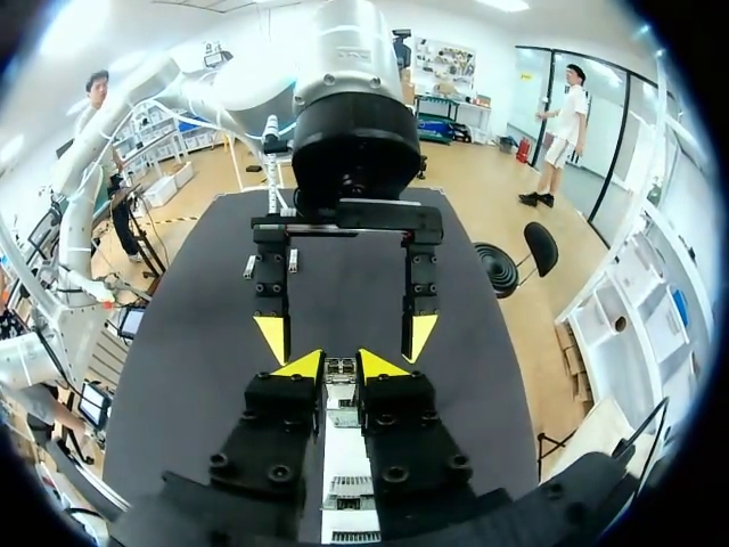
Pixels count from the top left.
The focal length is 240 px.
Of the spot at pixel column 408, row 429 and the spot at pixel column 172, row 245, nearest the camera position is the spot at pixel column 408, row 429.
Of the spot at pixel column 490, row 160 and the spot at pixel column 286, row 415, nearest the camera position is the spot at pixel column 286, row 415.
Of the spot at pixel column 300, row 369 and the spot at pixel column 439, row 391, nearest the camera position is the spot at pixel column 300, row 369.
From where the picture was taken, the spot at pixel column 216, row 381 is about 282 mm away.
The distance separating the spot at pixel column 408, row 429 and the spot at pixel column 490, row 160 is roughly 3657 mm.
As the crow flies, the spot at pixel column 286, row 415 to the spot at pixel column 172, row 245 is 2224 mm.
